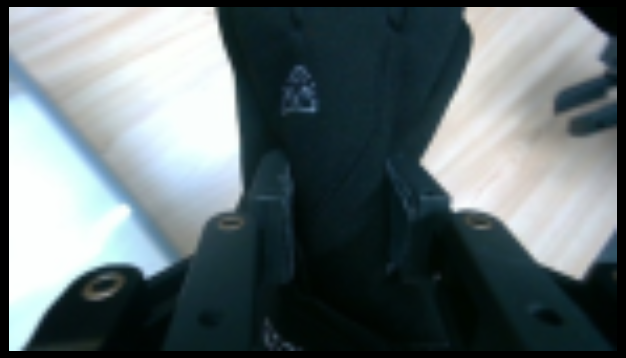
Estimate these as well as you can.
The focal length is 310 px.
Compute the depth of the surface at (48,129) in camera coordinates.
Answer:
In this image, the depth of the surface at (48,129) is roughly 0.241 m.
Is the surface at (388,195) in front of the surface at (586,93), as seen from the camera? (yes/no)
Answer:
Yes.
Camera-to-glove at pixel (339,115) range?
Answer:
Seen from the camera, the glove at pixel (339,115) lies at a depth of 0.089 m.
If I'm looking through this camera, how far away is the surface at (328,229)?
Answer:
Measured from the camera, the surface at (328,229) is 0.090 m away.
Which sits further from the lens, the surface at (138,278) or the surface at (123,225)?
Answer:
As for the surface at (123,225) and the surface at (138,278), the farther away is the surface at (123,225).
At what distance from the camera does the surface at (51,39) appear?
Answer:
The surface at (51,39) appears at a camera distance of 0.265 m.
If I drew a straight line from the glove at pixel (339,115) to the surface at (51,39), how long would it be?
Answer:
As the crow flies, the glove at pixel (339,115) to the surface at (51,39) is 0.308 m.
